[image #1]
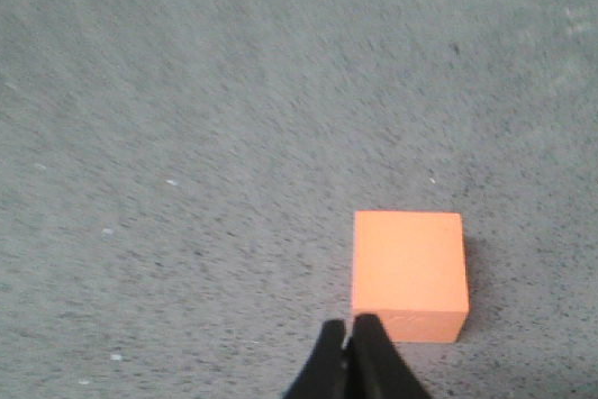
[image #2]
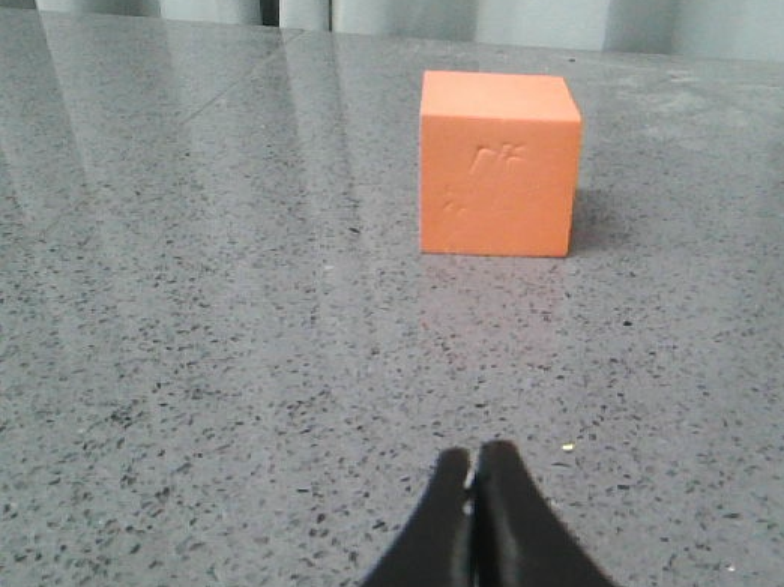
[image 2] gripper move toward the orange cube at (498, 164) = Right: 0.2 in / up: 0.8 in / forward: 7.4 in
